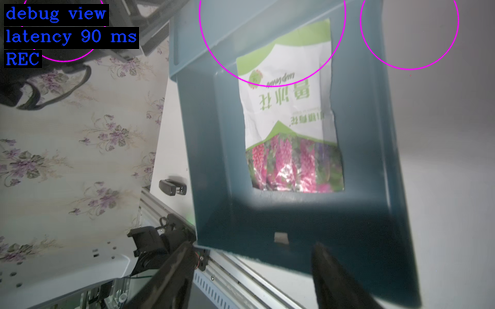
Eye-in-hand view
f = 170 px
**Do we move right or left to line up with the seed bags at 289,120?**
right

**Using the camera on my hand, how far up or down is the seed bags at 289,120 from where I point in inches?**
1.5 inches up

